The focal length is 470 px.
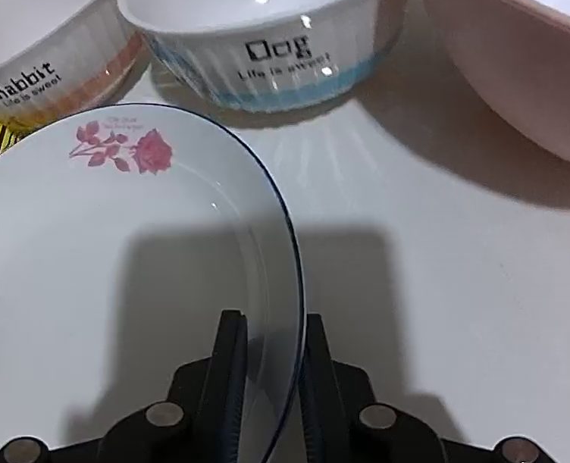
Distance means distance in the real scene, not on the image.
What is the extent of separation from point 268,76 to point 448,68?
3.37 inches

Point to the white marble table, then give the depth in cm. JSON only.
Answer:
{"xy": [540, 322], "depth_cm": 12.2}

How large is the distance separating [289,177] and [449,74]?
8.1 centimetres

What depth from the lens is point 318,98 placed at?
0.157 metres

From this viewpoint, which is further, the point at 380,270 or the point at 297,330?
the point at 380,270

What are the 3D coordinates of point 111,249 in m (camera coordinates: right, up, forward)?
(-0.064, -0.007, 0.165)

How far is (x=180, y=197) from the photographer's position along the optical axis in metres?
0.163

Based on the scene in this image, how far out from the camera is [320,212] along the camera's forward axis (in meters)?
0.159

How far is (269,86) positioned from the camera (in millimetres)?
146

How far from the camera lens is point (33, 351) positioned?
5.90 inches

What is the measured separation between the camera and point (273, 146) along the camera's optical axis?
7.03 inches

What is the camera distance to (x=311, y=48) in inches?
5.18

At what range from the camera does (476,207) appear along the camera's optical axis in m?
0.146

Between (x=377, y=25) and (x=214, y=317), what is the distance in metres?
0.105

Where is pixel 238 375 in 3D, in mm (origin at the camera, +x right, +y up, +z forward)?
(-10, -30, 95)

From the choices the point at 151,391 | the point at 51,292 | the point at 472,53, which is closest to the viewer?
the point at 472,53

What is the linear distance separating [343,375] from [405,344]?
0.043 meters

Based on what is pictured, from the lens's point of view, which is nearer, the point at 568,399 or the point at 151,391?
the point at 568,399
